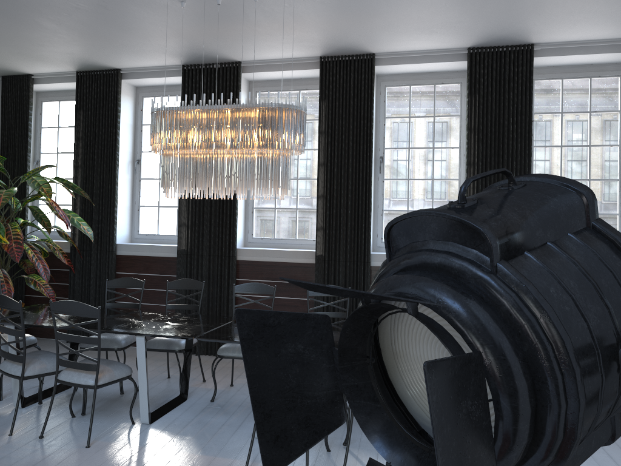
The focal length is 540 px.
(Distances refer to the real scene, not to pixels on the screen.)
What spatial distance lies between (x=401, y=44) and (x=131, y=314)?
11.8 feet

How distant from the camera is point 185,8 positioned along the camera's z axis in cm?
456

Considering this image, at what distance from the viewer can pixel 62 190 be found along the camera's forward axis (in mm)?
7126

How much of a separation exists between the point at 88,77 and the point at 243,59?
206cm

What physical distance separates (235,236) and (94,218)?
6.00ft

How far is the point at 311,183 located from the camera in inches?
245

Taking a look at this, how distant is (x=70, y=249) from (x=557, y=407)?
680 centimetres

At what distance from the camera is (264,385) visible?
0.63 m

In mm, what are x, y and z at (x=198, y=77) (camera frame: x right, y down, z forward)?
(-1280, -1533, 6149)

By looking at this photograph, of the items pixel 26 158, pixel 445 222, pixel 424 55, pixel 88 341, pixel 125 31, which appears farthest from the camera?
pixel 26 158

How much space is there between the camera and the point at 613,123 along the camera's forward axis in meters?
5.41

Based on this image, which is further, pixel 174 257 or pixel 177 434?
pixel 174 257

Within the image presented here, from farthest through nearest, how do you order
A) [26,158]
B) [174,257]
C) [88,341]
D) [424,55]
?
[26,158] > [174,257] > [424,55] > [88,341]

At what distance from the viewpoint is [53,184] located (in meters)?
7.17

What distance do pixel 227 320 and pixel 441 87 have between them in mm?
3417

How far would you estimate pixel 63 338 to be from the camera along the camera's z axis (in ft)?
12.0

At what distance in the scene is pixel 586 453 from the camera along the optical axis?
661 mm

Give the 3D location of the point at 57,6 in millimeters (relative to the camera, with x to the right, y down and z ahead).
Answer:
(-2162, -1750, 4590)

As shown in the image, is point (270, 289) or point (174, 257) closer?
point (270, 289)

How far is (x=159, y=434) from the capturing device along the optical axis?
377 cm

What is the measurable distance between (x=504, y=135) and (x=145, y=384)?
3939mm

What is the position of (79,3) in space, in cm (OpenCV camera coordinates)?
(-194, -175, 451)

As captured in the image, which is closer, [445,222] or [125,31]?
[445,222]
